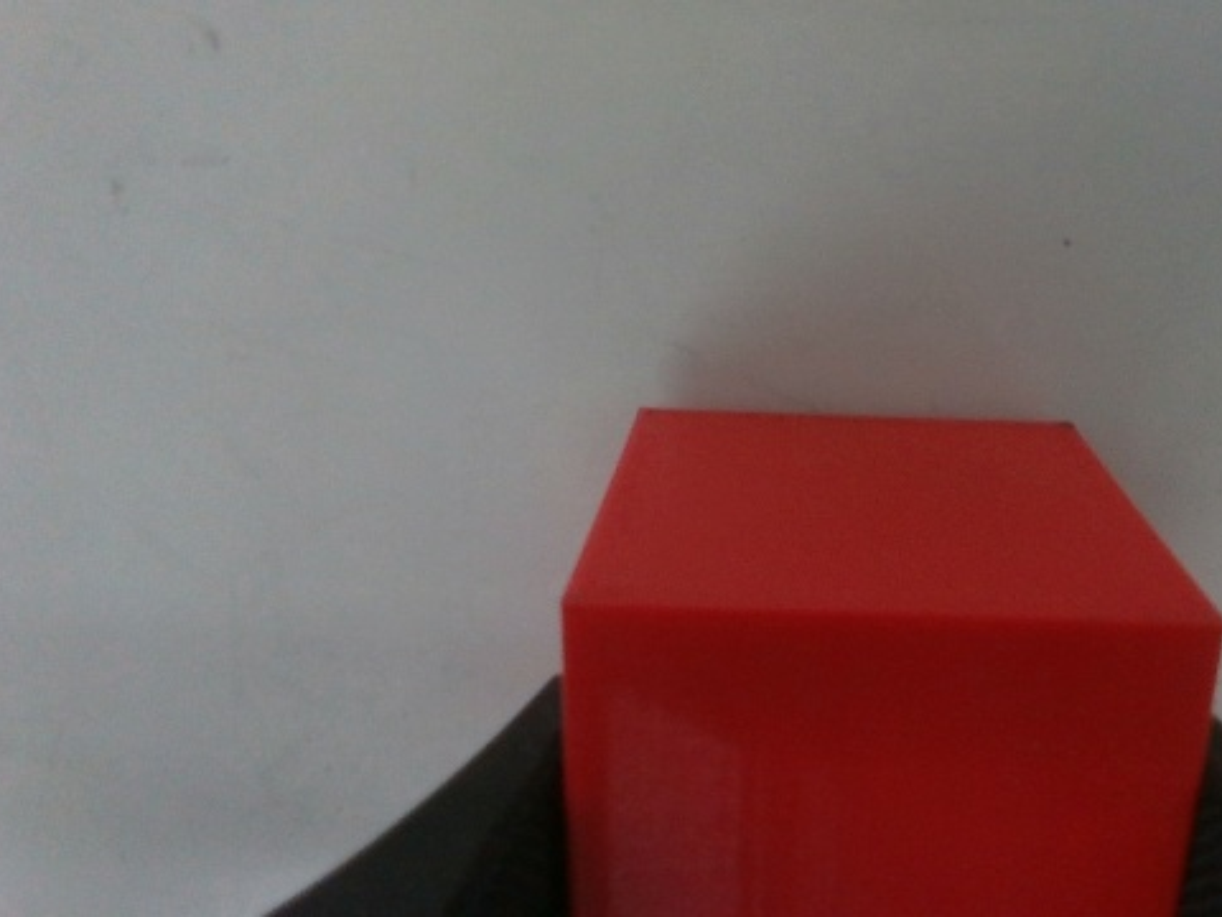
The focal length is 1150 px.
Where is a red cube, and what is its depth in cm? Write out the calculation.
Location: (897, 625)
Endpoints: (566, 663), (1218, 663)
Apparent size = 1218 - 566 = 652 px
Actual size: about 4.8 cm
Distance = focal length * actual size / apparent size = 1150 * 4.8 / 652 = 8.5 cm
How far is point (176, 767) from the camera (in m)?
0.140
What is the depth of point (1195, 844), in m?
0.095
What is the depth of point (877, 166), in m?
0.125
